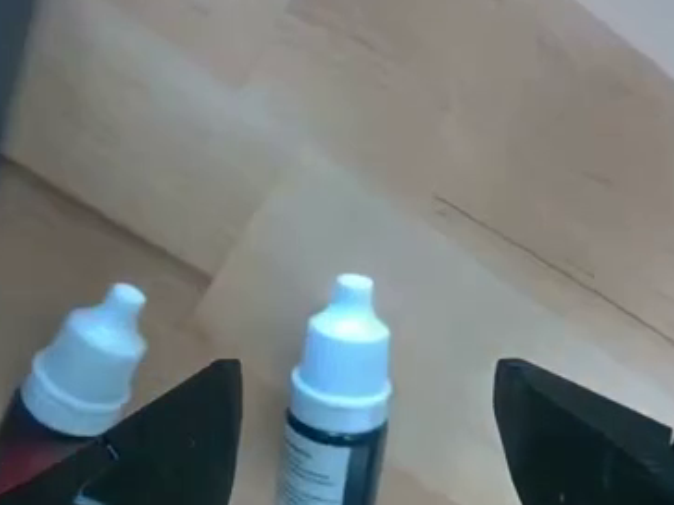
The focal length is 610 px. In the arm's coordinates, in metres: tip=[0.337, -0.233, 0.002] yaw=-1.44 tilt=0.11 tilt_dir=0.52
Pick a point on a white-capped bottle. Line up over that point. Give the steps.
White-capped bottle: at (337, 413)
Going straight down, the gripper lands at: (382, 390)
Gap right in the picture ≈ -0.009 m
Gap up in the picture ≈ -0.004 m
Picture right, in the arm's axes = (cos(yaw), sin(yaw)) = (cos(-1.44), sin(-1.44)) = (0.130, -0.991)
Picture up, in the arm's axes = (-sin(yaw), cos(yaw)) = (0.991, 0.130)
Move = gap right * picture right + gap up * picture up = -0.009 * (0.130, -0.991) + (-0.004) * (0.991, 0.130) = (-0.005, 0.008) m
Goal = tip + move = (0.337, -0.233) + (-0.005, 0.008) = (0.332, -0.225) m
Distance to move = sqrt((-0.005)^2 + 0.008^2) = 0.009 m
Lined up to begin with (within 0.02 m)? 0.009 < 0.02, so yes
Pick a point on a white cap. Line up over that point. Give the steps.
White cap: at (74, 391)
Going straight down, the gripper lands at: (382, 390)
Gap right in the picture ≈ -0.057 m
Gap up in the picture ≈ -0.001 m
Picture right, in the arm's axes = (cos(yaw), sin(yaw)) = (cos(-1.44), sin(-1.44)) = (0.130, -0.991)
Picture up, in the arm's axes = (-sin(yaw), cos(yaw)) = (0.991, 0.130)
Move = gap right * picture right + gap up * picture up = -0.057 * (0.130, -0.991) + (-0.001) * (0.991, 0.130) = (-0.008, 0.056) m
Goal = tip + move = (0.337, -0.233) + (-0.008, 0.056) = (0.329, -0.177) m
Distance to move = sqrt((-0.008)^2 + 0.056^2) = 0.057 m
Lined up to begin with (within 0.02 m)? 0.057 >= 0.02, so no
